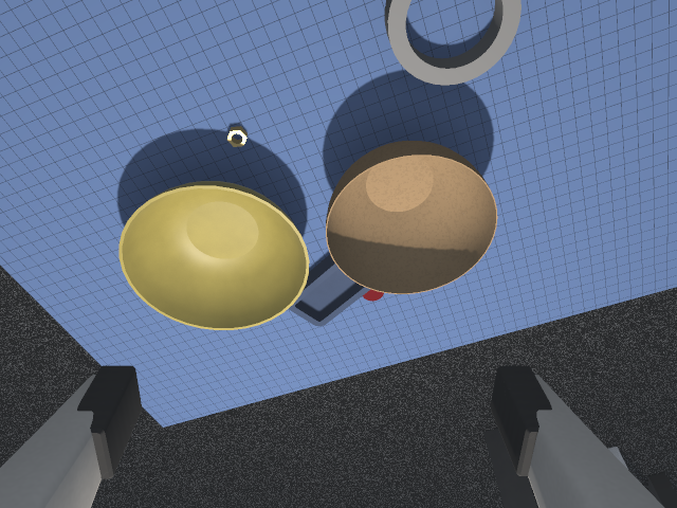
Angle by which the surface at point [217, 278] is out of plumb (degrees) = 50 deg
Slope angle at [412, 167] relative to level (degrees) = 0 deg
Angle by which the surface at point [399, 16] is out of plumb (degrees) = 90 deg
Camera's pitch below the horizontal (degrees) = 51 deg
